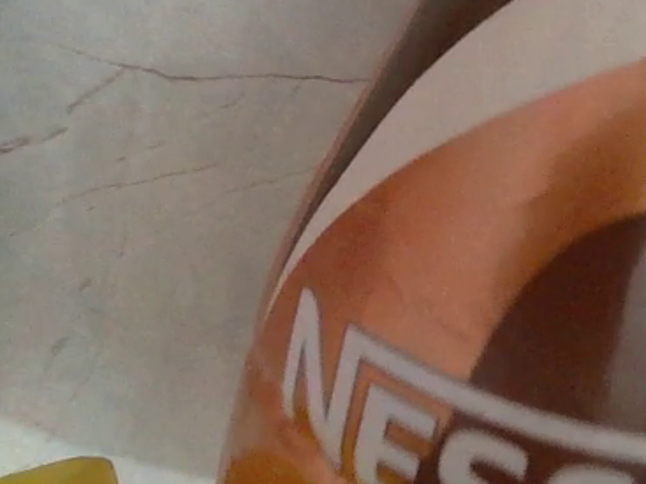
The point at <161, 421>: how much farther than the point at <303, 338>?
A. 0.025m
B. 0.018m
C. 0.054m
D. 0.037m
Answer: C
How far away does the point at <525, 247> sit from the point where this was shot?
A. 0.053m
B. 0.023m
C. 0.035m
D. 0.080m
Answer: A
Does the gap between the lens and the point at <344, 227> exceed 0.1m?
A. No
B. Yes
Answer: A
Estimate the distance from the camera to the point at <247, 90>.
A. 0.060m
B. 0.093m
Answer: B
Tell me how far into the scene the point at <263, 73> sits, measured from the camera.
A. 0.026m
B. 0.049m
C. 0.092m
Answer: C
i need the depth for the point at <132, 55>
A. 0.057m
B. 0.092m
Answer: B
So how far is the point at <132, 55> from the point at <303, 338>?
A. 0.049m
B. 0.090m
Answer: A
